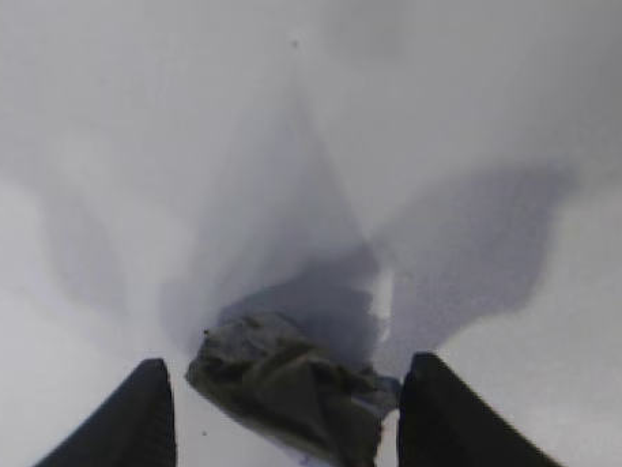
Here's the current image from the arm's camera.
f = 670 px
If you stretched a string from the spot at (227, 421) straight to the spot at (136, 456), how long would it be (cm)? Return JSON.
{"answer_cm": 4.6}
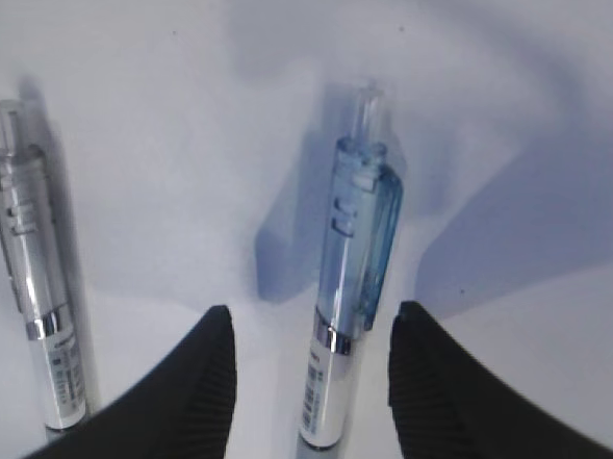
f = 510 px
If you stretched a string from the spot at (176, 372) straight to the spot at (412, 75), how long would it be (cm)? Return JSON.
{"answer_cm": 7.2}
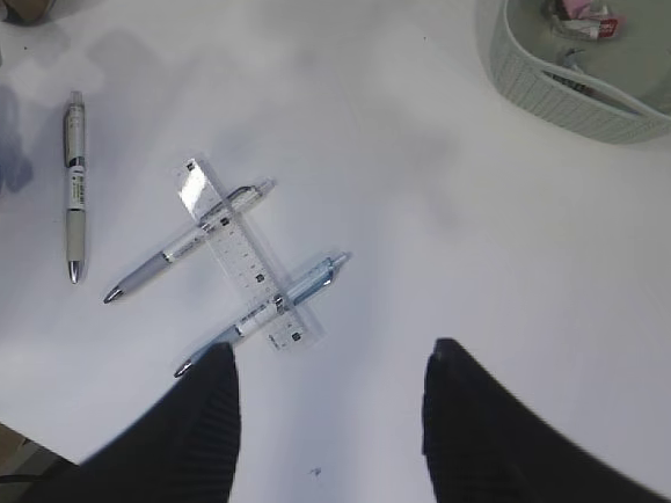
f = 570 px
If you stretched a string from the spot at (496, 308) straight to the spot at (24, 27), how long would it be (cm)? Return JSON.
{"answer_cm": 43.4}
